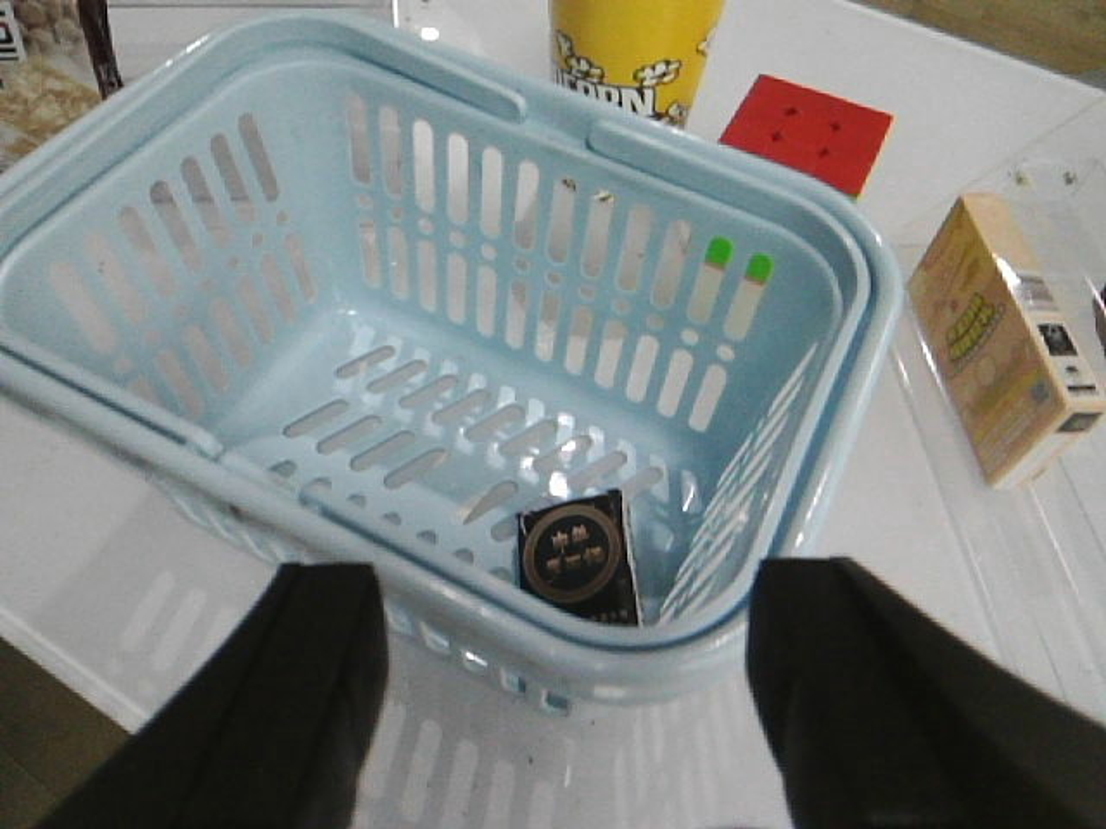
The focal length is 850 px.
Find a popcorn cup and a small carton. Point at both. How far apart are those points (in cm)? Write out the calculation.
Popcorn cup: at (631, 56), depth: about 49.3 cm
Small carton: at (1023, 387), depth: about 44.3 cm
Gap in the image plane: about 27.5 cm
Depth gap = 49.3 - 44.3 = 5.0 cm
Distance = sqrt(gap in the image plane^2 + depth gap^2) = sqrt(27.5^2 + 5.0^2) = 28.0 cm
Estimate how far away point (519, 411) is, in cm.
48.6
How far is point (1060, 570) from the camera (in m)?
0.46
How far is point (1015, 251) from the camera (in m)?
0.47
